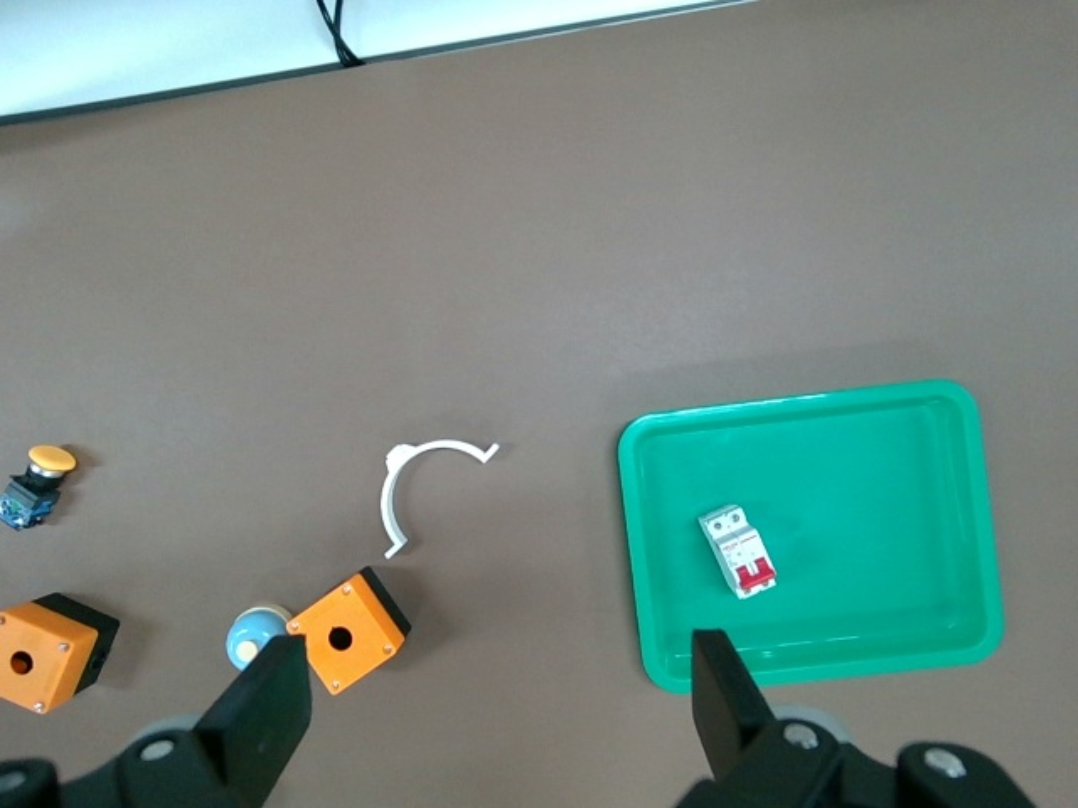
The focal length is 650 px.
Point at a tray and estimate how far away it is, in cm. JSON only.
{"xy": [859, 483], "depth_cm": 61.9}
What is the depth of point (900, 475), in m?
0.617
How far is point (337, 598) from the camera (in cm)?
57.8
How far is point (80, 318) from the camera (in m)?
0.651
